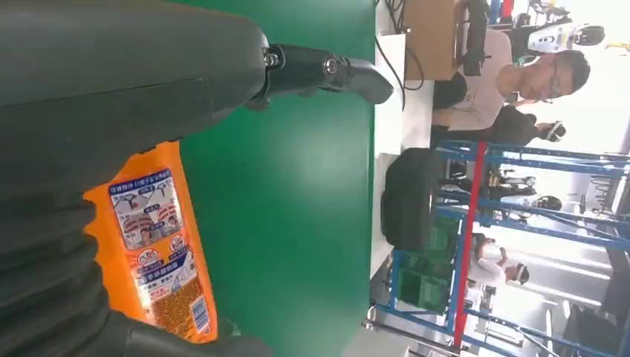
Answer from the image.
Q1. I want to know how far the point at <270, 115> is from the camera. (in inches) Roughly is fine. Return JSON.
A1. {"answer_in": 16}

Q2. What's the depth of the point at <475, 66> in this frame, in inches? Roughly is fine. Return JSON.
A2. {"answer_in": 32}

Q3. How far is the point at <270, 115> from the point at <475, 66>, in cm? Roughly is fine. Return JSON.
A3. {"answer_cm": 66}

